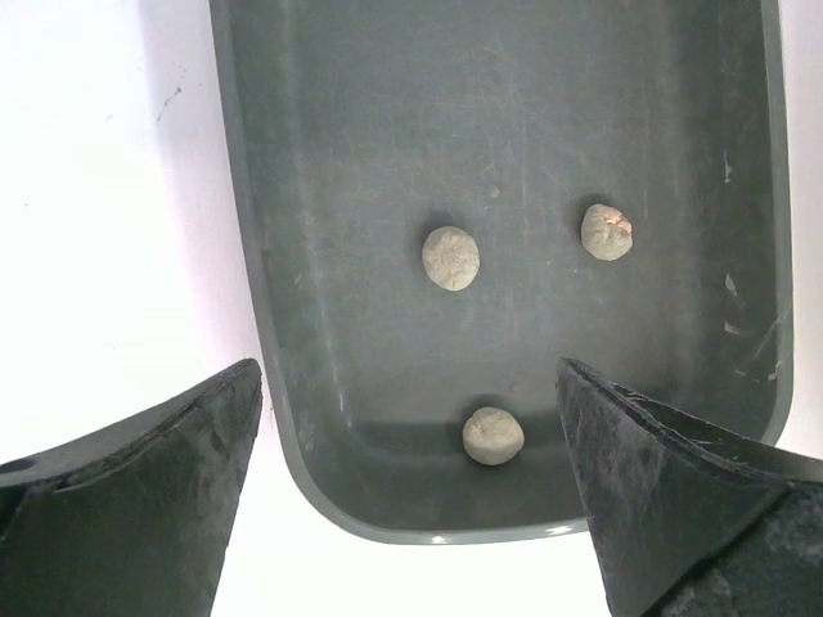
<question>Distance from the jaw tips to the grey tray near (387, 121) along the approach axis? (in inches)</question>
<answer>approximately 7.3 inches</answer>
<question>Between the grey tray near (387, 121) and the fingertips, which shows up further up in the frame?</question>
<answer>the grey tray near (387, 121)</answer>
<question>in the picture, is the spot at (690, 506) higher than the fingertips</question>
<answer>no</answer>
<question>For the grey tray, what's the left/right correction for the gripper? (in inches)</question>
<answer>left: 0.5 inches</answer>
